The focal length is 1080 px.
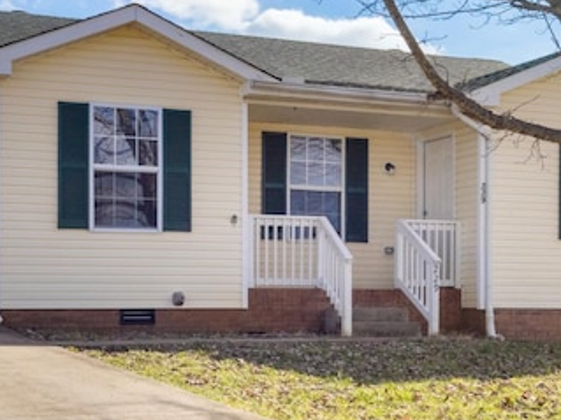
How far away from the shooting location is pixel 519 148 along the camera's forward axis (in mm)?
15105

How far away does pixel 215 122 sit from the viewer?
1365 cm

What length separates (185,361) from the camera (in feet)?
34.0

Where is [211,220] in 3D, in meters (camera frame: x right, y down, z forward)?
(-0.86, 0.13, 13.62)

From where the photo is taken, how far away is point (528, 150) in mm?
15186

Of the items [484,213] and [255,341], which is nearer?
[255,341]

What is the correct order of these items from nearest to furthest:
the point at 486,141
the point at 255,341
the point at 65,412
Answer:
1. the point at 65,412
2. the point at 255,341
3. the point at 486,141

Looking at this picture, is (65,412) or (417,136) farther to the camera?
(417,136)

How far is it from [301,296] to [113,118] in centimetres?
334

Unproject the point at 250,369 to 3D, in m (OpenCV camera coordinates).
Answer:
(-0.28, 1.49, 10.09)

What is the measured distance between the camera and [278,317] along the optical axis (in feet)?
45.8

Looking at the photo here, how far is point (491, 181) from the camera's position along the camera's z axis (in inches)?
581

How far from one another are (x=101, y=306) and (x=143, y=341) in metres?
1.72

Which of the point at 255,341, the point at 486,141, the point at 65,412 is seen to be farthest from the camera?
the point at 486,141

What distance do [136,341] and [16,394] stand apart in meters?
3.64

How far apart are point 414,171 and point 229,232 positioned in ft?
12.1

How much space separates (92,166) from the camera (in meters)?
13.0

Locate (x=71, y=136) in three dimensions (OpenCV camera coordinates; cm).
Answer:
(-250, -88, 1293)

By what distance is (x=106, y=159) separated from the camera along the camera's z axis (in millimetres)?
13110

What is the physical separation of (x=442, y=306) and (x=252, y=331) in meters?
2.90

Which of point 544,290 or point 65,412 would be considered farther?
point 544,290

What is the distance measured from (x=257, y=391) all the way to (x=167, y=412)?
1544mm

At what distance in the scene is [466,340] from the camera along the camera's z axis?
44.3ft
